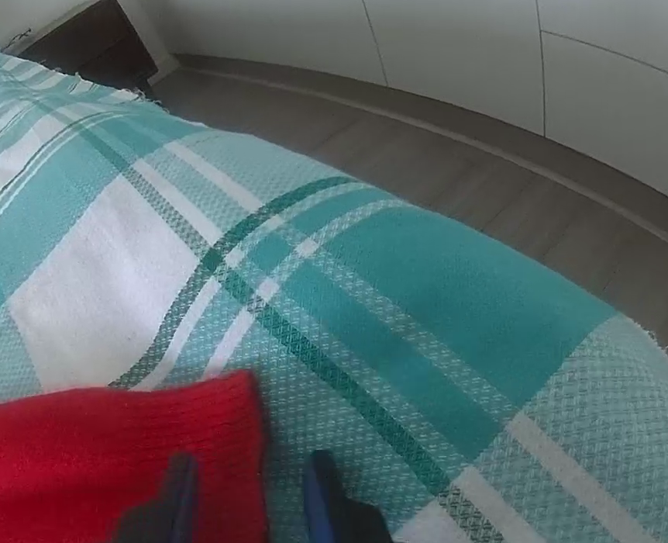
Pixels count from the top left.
Pixel x=32, y=50 — depth? Measure in meters. A rough figure will do. Return JSON. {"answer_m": 1.10}
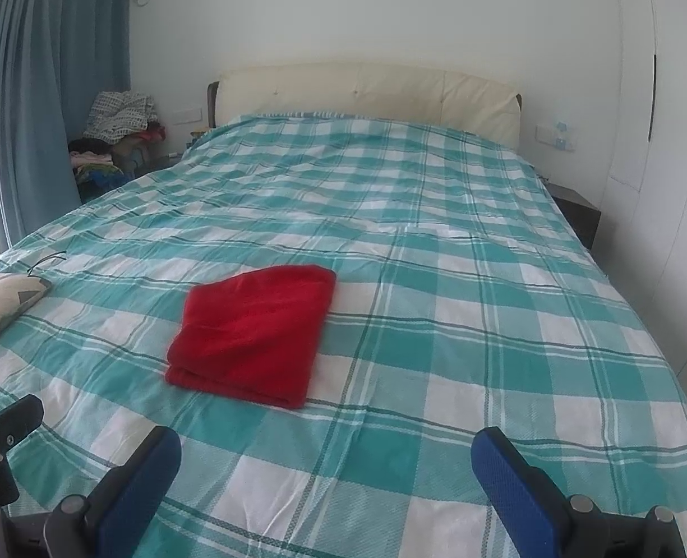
Pixel x=309, y=305 — depth? Measure in meters. A rough figure will do. Return JSON. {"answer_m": 0.52}
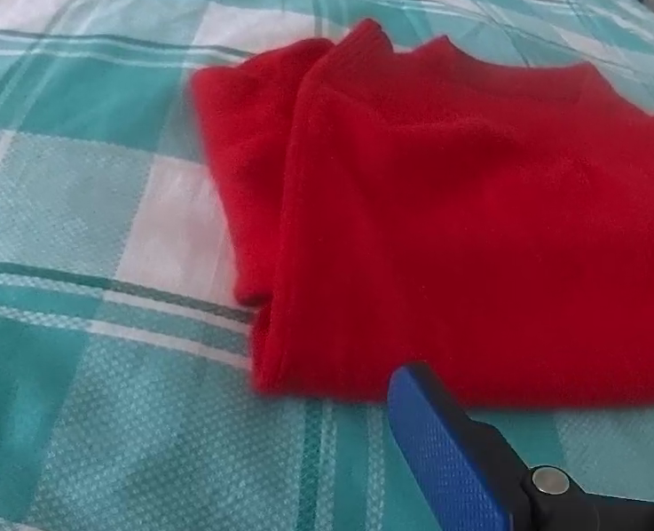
Pixel x=199, y=7 — depth? Measure in meters. A rough figure will do. Return JSON. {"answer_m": 0.34}
